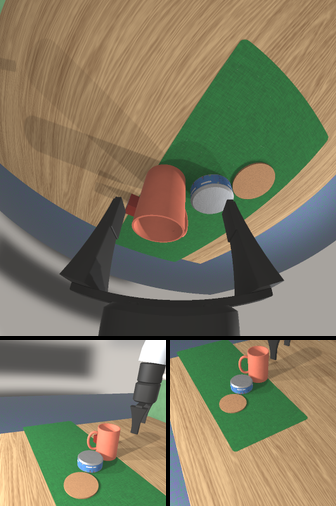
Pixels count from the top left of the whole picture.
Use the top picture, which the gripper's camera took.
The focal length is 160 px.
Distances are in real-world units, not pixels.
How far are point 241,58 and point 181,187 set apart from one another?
225 millimetres

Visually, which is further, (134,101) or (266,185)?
(266,185)

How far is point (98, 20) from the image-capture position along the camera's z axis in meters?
0.145

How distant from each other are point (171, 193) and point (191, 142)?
0.090 m

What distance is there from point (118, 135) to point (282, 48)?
309 mm

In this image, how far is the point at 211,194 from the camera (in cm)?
27.7

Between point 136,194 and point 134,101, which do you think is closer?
point 134,101

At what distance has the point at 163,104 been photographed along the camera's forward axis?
0.225m

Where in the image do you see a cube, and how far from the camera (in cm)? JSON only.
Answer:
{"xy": [132, 204], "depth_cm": 32.1}

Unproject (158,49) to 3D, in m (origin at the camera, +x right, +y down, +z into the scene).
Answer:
(-0.014, -0.163, 0.175)

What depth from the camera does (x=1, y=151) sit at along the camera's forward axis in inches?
12.34

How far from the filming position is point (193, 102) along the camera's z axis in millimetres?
218

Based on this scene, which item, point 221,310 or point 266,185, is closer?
point 221,310

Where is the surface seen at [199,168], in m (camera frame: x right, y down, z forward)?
(0.059, 0.001, 0.287)

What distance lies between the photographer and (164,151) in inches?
10.78

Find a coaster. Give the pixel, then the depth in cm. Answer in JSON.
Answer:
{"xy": [253, 181], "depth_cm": 28.7}

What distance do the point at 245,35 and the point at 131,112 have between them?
0.697ft

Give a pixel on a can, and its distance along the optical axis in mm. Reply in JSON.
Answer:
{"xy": [210, 193], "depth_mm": 275}

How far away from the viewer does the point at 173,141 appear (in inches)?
10.24

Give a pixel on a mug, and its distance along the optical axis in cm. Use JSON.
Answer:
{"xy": [163, 203], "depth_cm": 21.4}

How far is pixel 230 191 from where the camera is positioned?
27.0 cm
